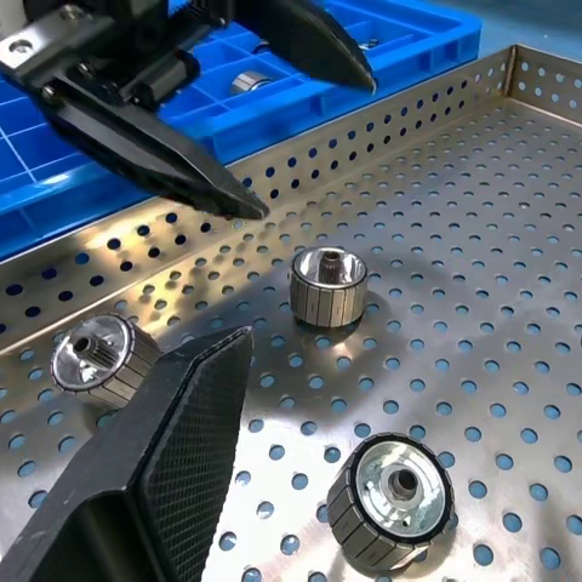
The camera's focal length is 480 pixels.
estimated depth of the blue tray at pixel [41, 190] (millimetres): 213
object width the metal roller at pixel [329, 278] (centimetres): 3
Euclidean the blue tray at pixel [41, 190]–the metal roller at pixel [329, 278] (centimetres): 14
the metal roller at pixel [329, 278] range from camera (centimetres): 21
